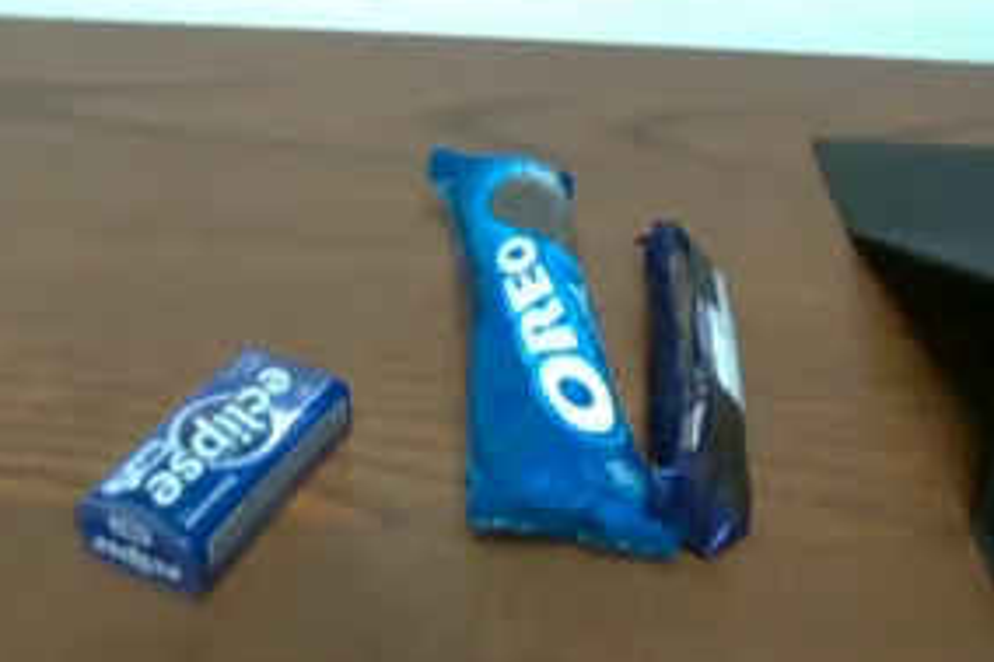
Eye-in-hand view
**Question:** A tool is carried from the small blue Eclipse gum packet at pixel (190, 495) straight over to the blue Oreo packet at pixel (558, 474). Does it head right or left in the picture?
**Answer:** Right

**Question:** Reading this image like a line of Arabic text, which would you reach first, the small blue Eclipse gum packet at pixel (190, 495) or the blue Oreo packet at pixel (558, 474)?
**Answer:** The blue Oreo packet

